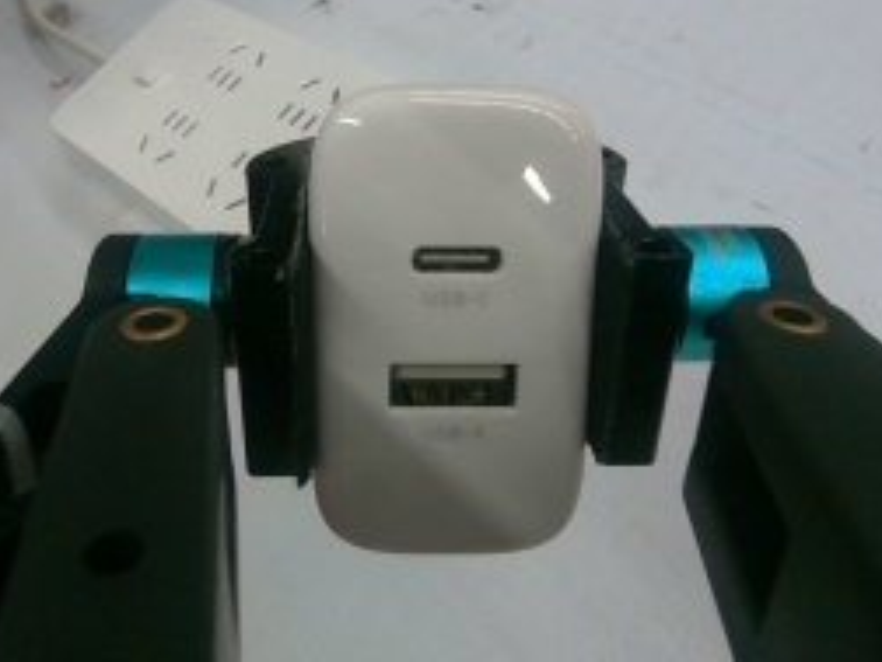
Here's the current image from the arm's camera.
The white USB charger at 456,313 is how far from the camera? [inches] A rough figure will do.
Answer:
It's roughly 4 inches from the lens.
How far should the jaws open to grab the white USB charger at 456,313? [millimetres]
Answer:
It's about 34 millimetres across.
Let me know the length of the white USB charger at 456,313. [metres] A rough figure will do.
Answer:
around 0.06 metres
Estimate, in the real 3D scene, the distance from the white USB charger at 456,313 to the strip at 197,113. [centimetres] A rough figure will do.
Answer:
Close to 22 centimetres.
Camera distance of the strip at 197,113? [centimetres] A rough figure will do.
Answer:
About 29 centimetres from the camera.
